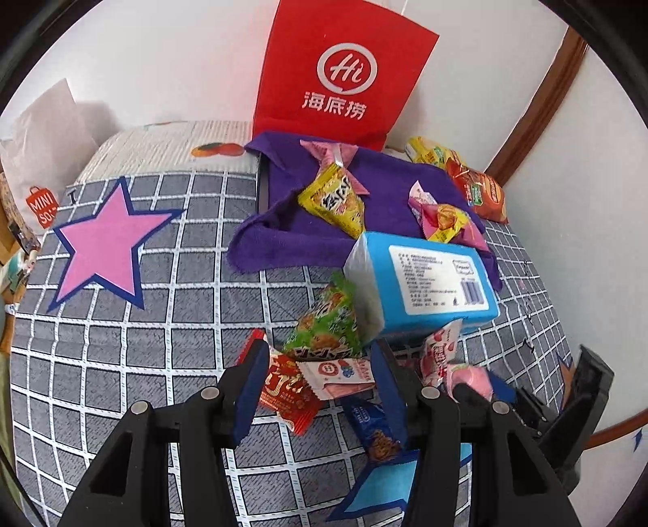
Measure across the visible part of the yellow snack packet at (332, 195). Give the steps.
True size ≈ 7.4 cm
Endpoints: (314, 179), (364, 225)
Size in the image = √((364 − 314)² + (225 − 179)²) = 68 px
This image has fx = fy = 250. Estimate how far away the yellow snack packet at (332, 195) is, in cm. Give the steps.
Distance from the camera = focal length × true size ÷ size in the image = 250 × 7.4 ÷ 68 = 27.2 cm
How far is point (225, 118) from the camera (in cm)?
37.3
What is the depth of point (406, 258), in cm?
20.6
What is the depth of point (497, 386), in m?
0.202
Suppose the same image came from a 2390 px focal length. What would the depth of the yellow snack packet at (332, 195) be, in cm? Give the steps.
Distance from the camera = focal length × true size ÷ size in the image = 2390 × 7.4 ÷ 68 = 260.1 cm
